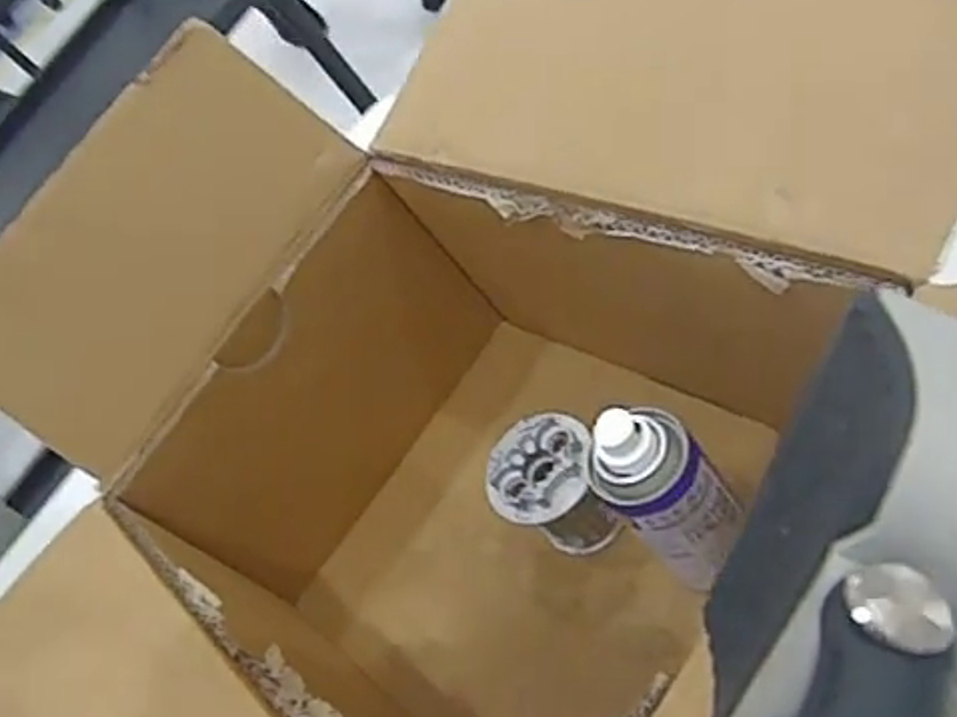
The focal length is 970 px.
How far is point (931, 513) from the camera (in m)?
0.077
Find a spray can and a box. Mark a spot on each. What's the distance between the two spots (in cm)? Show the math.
Spray can: at (651, 471), depth ≈ 37.0 cm
Box: at (295, 691), depth ≈ 36.6 cm
Gap in the image plane ≈ 15.8 cm
Depth gap = 37.0 - 36.6 = 0.4 cm
Distance = sqrt(gap in the image plane^2 + depth gap^2) = sqrt(15.8^2 + 0.4^2) = 15.8 cm
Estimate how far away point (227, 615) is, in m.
0.413
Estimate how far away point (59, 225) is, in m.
0.490
